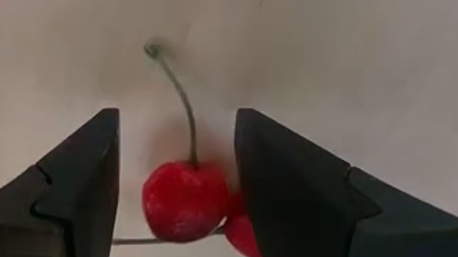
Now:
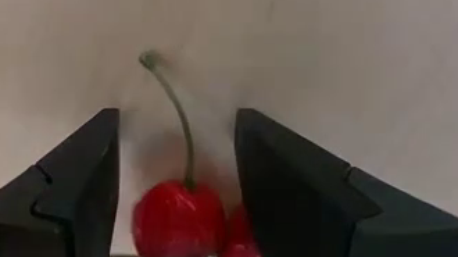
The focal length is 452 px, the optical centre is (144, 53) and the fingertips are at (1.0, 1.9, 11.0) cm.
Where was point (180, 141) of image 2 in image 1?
[184, 124]
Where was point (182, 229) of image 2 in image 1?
[188, 204]
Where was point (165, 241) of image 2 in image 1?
[173, 215]
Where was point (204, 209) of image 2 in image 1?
[209, 184]
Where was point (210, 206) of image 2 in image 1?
[214, 182]
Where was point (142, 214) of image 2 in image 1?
[151, 191]
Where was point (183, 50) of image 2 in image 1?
[186, 38]
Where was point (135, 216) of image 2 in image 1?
[144, 193]
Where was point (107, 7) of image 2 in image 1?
[114, 1]
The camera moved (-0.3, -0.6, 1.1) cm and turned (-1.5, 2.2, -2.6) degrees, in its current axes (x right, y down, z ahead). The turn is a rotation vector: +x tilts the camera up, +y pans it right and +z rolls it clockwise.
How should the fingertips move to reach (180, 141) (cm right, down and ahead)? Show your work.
Same point in image 1: (184, 124)
Lens distortion: small
With the camera's turn undone = (184, 124) rotated by (1.5, -2.2, 2.6) degrees = (163, 113)
Parallax in y = 113 - 141 = -28 px
Pixels from centre = 113 - 53 = 60 px
Depth = (focal length × move down - pixels from centre × move ahead) / parallax = (452 × (-0.6) - 60 × 1.1) / (-28) = (-271.2 - 66) / (-28) = -337.2 / (-28) = 12.0 cm
Right of the camera = (x - centre x) × depth / focal length = (180 - 144) × 12.0 / 452 = 1.0 cm
Down from the camera = (y - centre y) × depth / focal length = (141 - 53) × 12.0 / 452 = 2.3 cm
Offset = (right, down, depth) - fingertips = (1.0, 2.3, 12.0) - (1.0, 1.9, 11.0) = (0.0, 0.4, 1.0) cm
Would the fingertips close on that exact spot? maybe
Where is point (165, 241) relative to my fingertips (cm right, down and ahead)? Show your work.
Same point in image 1: (173, 215)
Lens distortion: small
With the camera's turn undone = (173, 215) rotated by (1.5, -2.2, 2.6) degrees = (148, 202)
Parallax in y = 202 - 241 = -39 px
Pixels from centre = 202 - 53 = 149 px
Depth = (focal length × move down - pixels from centre × move ahead) / parallax = (452 × (-0.6) - 149 × 1.1) / (-39) = (-271.2 - 163.9) / (-39) = -435.1 / (-39) = 11.2 cm
Right of the camera = (x - centre x) × depth / focal length = (165 - 144) × 11.2 / 452 = 0.5 cm
Down from the camera = (y - centre y) × depth / focal length = (241 - 53) × 11.2 / 452 = 4.7 cm
Offset = (right, down, depth) - fingertips = (0.5, 4.7, 11.2) - (1.0, 1.9, 11.0) = (-0.5, 2.8, 0.2) cm
Would the fingertips close on that exact spot? no
